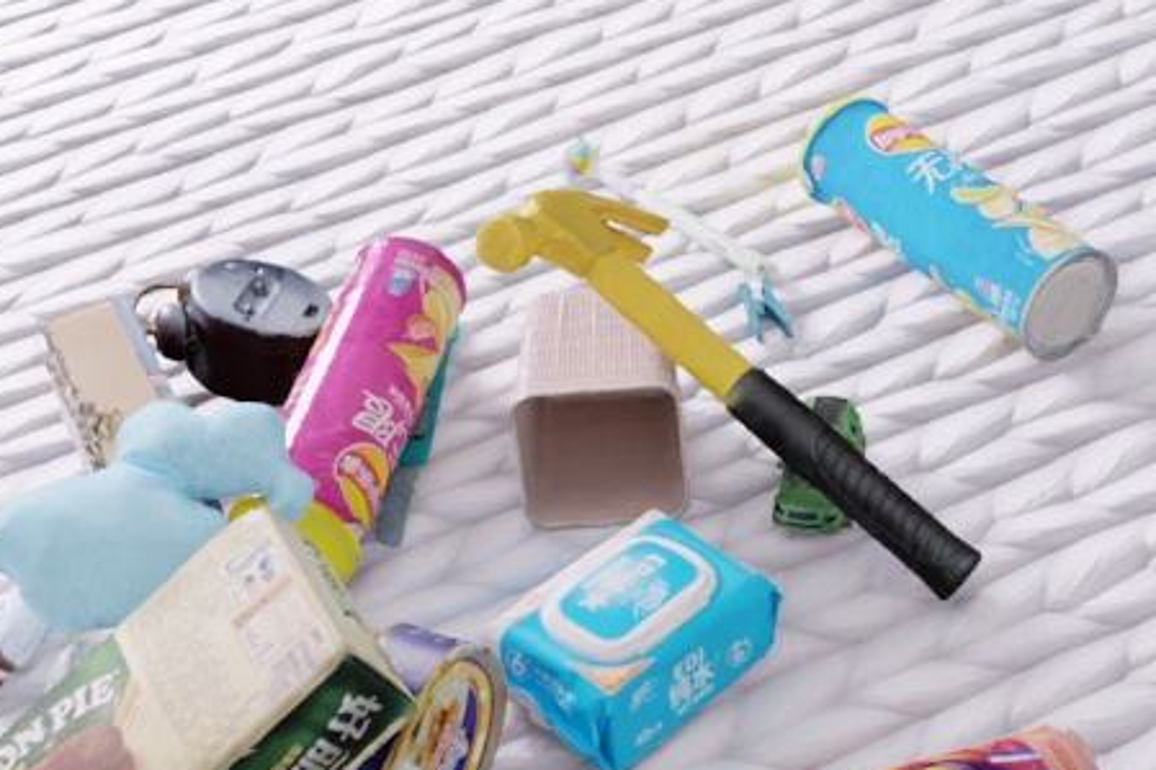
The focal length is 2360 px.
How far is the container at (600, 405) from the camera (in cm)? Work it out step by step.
Opposite edges: (582, 283), (582, 527)
Physical span across the view ≈ 13.2 cm
Span in the image = 527 - 283 = 244 px
Distance from the camera = focal length * physical span / span in the image = 2360 * 13.2 / 244 = 127.7 cm
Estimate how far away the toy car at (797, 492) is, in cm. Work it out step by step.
Opposite edges: (836, 395), (806, 534)
Physical span across the view ≈ 7.6 cm
Span in the image = sqrt((836 - 806)^2 + (534 - 395)^2) = 142 px
Distance from the camera = focal length * physical span / span in the image = 2360 * 7.6 / 142 = 126.3 cm
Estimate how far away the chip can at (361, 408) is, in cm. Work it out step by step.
Opposite edges: (427, 242), (300, 531)
Physical span across the view ≈ 17.2 cm
Span in the image = sqrt((427 - 300)^2 + (531 - 242)^2) = 316 px
Distance from the camera = focal length * physical span / span in the image = 2360 * 17.2 / 316 = 128.5 cm
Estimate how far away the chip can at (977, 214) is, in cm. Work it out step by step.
Opposite edges: (811, 131), (1100, 327)
Physical span across the view ≈ 20.4 cm
Span in the image = sqrt((1100 - 811)^2 + (327 - 131)^2) = 349 px
Distance from the camera = focal length * physical span / span in the image = 2360 * 20.4 / 349 = 137.9 cm
